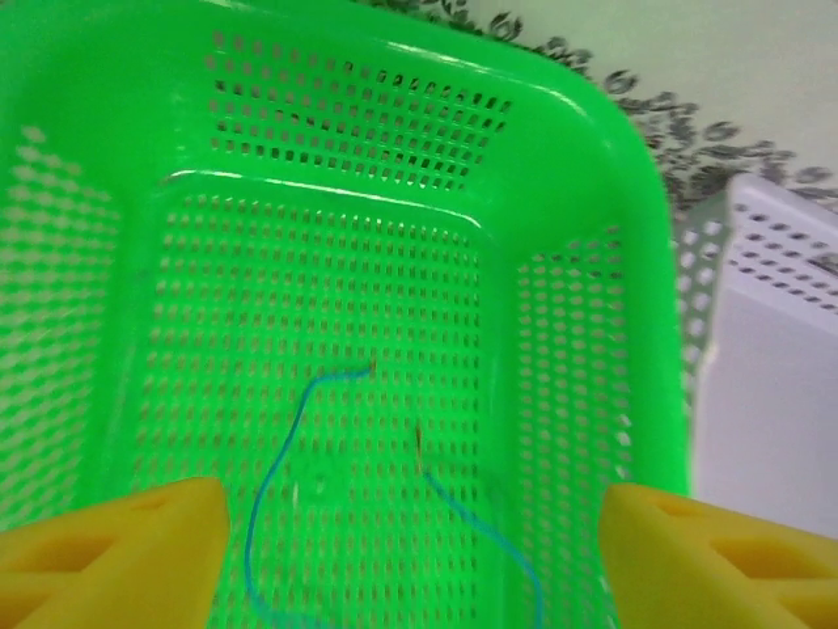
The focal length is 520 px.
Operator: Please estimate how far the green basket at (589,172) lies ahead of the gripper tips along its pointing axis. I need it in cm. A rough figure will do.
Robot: Roughly 18 centimetres.
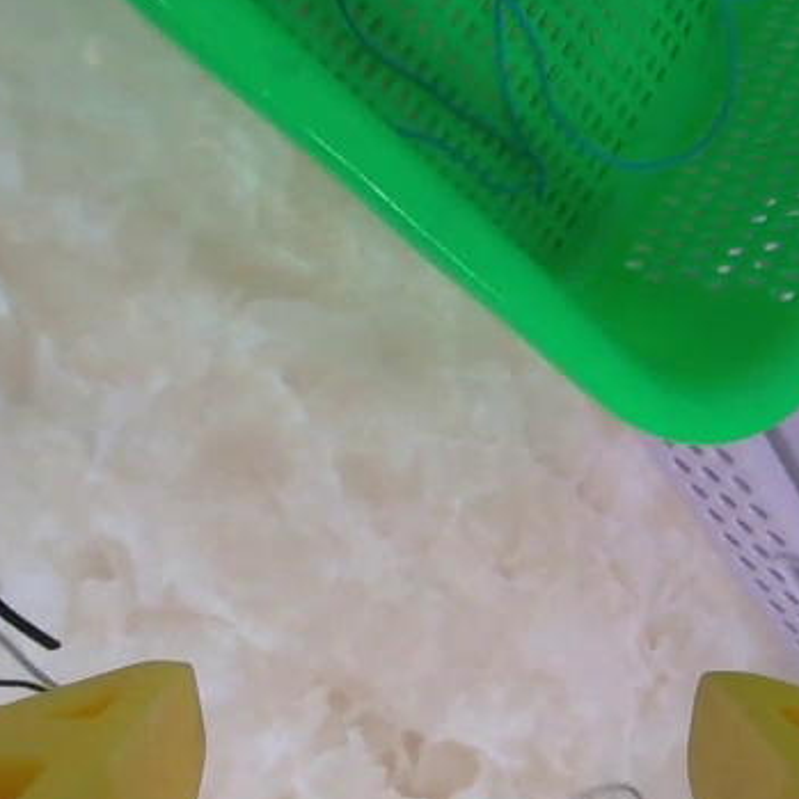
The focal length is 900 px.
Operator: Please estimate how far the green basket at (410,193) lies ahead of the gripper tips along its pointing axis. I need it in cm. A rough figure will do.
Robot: Roughly 12 centimetres.
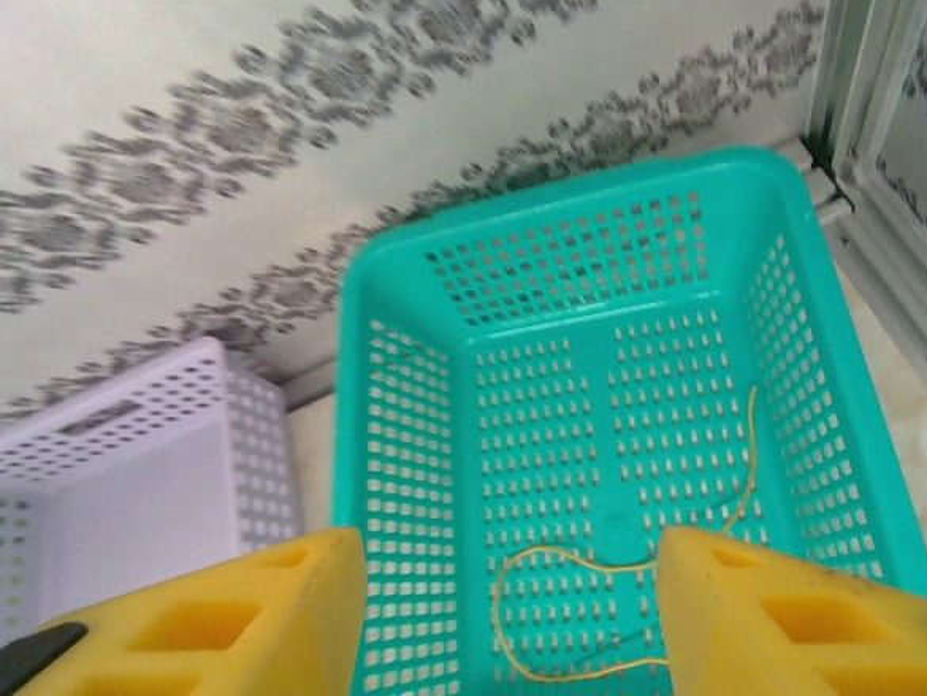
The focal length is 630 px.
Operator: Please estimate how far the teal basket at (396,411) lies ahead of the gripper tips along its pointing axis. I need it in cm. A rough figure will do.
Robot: Roughly 24 centimetres.
